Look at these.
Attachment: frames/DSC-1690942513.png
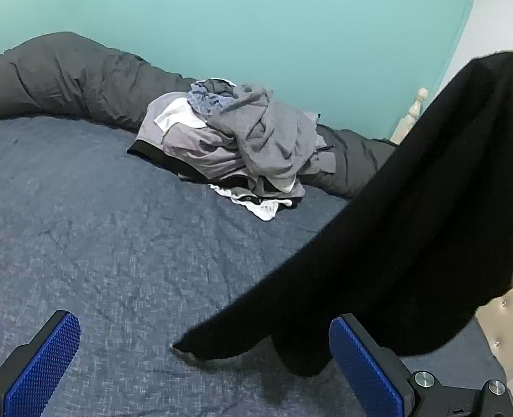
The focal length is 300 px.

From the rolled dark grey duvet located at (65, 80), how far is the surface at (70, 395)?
809 mm
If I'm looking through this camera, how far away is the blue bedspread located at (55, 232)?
471 mm
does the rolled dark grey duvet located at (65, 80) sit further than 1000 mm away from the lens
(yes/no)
no
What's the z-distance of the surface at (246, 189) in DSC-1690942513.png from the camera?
852 mm
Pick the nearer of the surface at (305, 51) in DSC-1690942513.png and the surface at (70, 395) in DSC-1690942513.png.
the surface at (70, 395) in DSC-1690942513.png
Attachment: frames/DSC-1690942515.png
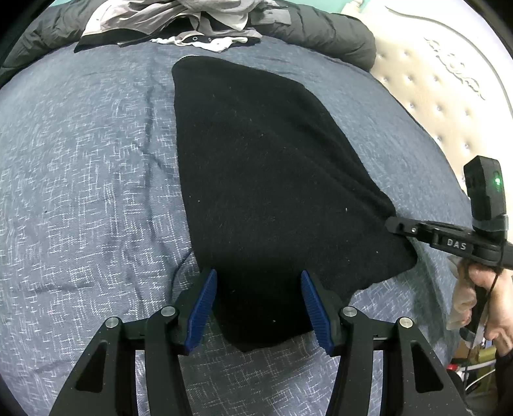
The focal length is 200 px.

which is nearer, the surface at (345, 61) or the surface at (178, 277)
the surface at (178, 277)
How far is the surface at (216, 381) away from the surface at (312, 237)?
134 mm
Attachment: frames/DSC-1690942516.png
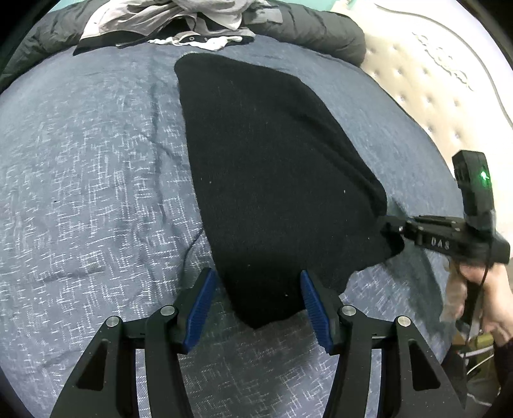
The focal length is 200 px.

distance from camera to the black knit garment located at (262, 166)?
161 mm
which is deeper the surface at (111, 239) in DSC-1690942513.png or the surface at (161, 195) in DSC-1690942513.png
the surface at (161, 195) in DSC-1690942513.png
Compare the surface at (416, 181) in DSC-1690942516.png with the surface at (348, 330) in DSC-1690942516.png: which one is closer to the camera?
the surface at (348, 330) in DSC-1690942516.png
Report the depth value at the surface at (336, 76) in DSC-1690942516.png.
513 mm
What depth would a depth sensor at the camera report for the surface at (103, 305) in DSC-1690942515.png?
104 mm
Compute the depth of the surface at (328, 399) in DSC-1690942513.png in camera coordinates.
473 mm
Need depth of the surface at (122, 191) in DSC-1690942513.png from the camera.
653 mm
